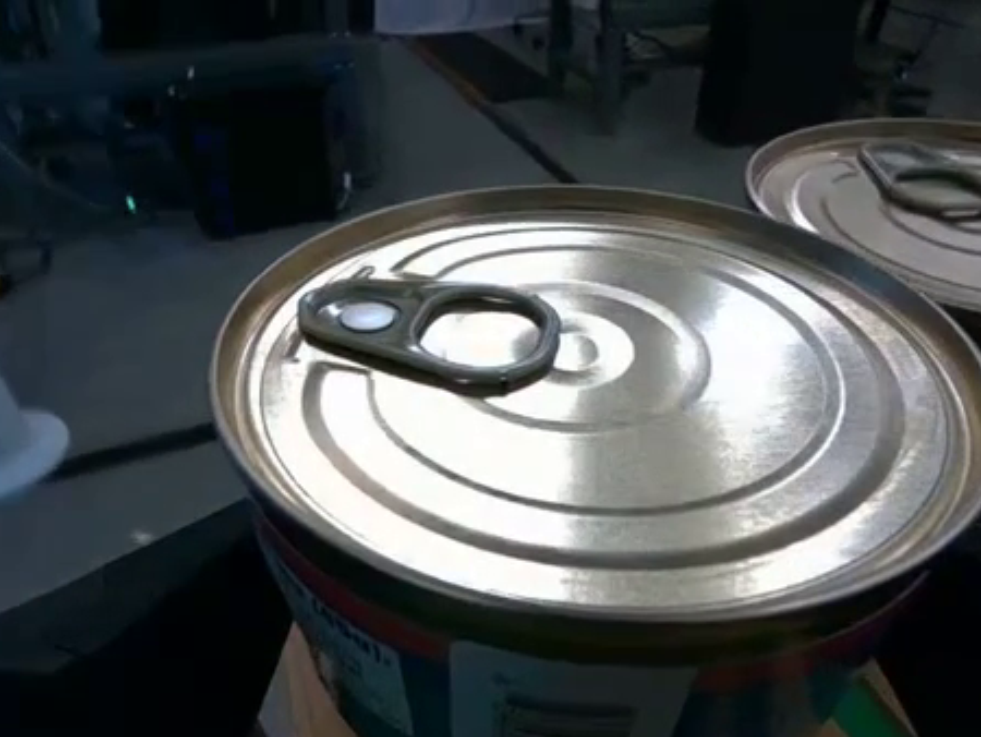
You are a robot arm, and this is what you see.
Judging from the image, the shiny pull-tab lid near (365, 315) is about 1.3 in long.
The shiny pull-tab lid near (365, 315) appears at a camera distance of 3.6 in.
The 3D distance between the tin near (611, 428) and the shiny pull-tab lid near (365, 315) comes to 1.4 in.
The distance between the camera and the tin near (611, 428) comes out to 3.2 in.
